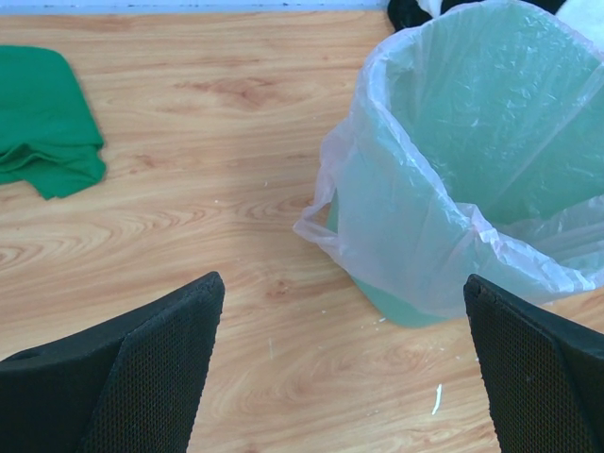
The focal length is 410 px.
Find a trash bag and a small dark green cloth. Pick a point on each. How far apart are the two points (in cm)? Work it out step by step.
Trash bag: at (504, 167), depth ~ 40.9 cm
Small dark green cloth: at (17, 132), depth ~ 42.9 cm
Difference across the image ~ 51.1 cm
Depth difference = 42.9 - 40.9 = 2.0 cm
Straight-line distance = sqrt(difference across the image**2 + depth difference**2) = sqrt(51.1**2 + 2.0**2) = 51.1 cm
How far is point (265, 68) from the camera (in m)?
0.58
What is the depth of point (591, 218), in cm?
32.3
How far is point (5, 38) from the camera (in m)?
0.51
